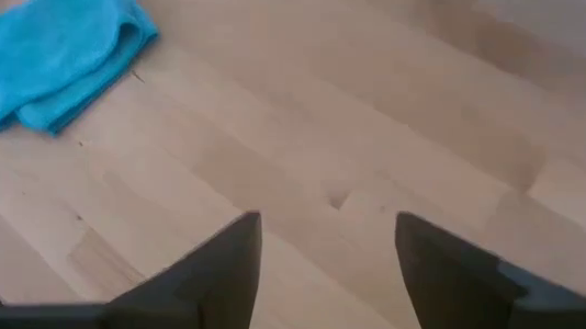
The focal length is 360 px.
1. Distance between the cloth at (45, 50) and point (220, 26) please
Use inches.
About 7.9 inches, straight-line.
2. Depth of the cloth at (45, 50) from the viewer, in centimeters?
Its depth is about 40.4 centimeters.
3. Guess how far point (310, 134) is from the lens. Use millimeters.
The depth is 319 millimeters.
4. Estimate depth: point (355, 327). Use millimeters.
Roughly 259 millimeters.
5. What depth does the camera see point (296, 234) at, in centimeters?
Looks like 29.1 centimeters.
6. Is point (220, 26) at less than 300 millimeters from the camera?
No.
